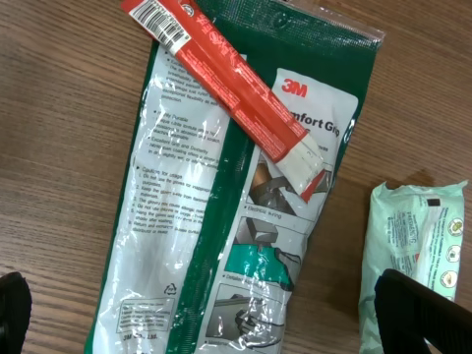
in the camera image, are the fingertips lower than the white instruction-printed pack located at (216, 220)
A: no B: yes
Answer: B: yes
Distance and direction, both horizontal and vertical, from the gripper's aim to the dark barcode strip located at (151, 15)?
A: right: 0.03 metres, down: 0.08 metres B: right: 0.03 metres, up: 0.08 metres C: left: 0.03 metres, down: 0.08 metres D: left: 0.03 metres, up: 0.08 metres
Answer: D: left: 0.03 metres, up: 0.08 metres
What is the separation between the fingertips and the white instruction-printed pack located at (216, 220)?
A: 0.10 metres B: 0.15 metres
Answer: A: 0.10 metres
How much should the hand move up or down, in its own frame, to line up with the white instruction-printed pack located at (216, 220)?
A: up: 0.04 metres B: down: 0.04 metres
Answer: B: down: 0.04 metres
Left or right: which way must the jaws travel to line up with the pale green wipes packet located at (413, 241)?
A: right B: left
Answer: A: right
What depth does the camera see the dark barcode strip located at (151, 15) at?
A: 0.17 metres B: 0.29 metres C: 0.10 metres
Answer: A: 0.17 metres
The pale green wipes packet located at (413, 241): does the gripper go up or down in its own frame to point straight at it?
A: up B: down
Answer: B: down
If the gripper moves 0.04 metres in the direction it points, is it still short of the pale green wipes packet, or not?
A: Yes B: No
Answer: A: Yes
